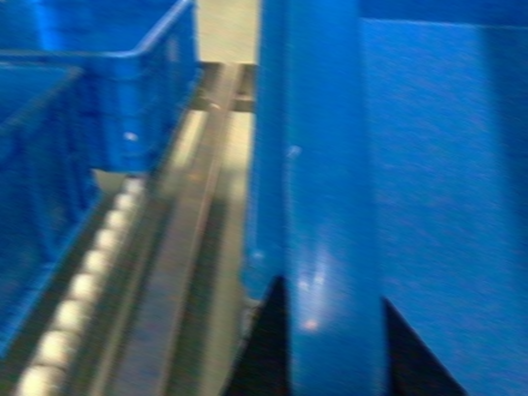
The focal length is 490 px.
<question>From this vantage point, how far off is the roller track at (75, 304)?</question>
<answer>Looking through the camera, the roller track at (75, 304) is about 47.1 cm away.</answer>
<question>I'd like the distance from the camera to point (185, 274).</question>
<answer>From the lens, point (185, 274) is about 48.0 cm away.</answer>
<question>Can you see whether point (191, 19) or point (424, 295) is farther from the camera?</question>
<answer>Of point (191, 19) and point (424, 295), the one with the larger depth is point (191, 19).</answer>
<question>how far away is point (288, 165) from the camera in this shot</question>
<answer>From the lens, point (288, 165) is about 9.0 cm away.</answer>
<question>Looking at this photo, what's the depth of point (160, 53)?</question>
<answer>Point (160, 53) appears at a camera distance of 65.5 cm.</answer>
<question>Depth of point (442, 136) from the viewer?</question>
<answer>The distance from the camera to point (442, 136) is 27.5 cm.</answer>
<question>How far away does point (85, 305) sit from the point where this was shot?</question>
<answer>The range from the camera to point (85, 305) is 47.5 cm.</answer>
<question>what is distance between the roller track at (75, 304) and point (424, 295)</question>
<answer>The distance of the roller track at (75, 304) from point (424, 295) is about 35.3 cm.</answer>
